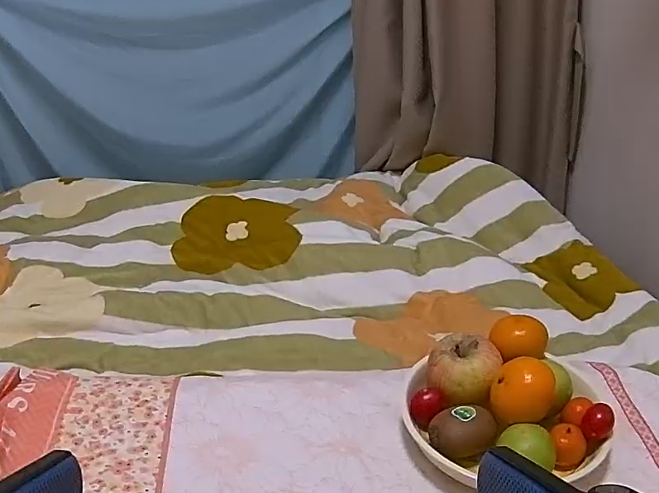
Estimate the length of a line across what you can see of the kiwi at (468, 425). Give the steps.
Actual size ≈ 5.2 cm
Endpoints: (441, 454), (484, 409)
Size in pixels = √((484 - 441)² + (454 - 409)²) = 62 px
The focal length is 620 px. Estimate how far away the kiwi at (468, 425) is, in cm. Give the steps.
Depth = focal length · actual size / size in pixels = 620 · 5.2 / 62 = 52.0 cm
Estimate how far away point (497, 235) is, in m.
1.261
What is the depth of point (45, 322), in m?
1.018
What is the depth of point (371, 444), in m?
0.532
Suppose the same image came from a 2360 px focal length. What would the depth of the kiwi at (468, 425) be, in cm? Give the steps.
Depth = focal length · actual size / size in pixels = 2360 · 5.2 / 62 = 197.9 cm
